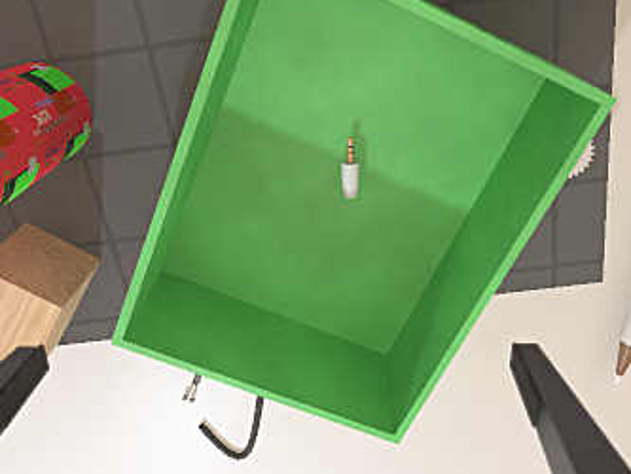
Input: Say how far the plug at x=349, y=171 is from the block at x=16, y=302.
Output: 196 millimetres
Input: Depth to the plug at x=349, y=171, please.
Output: 356 millimetres
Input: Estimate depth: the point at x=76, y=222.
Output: 392 millimetres
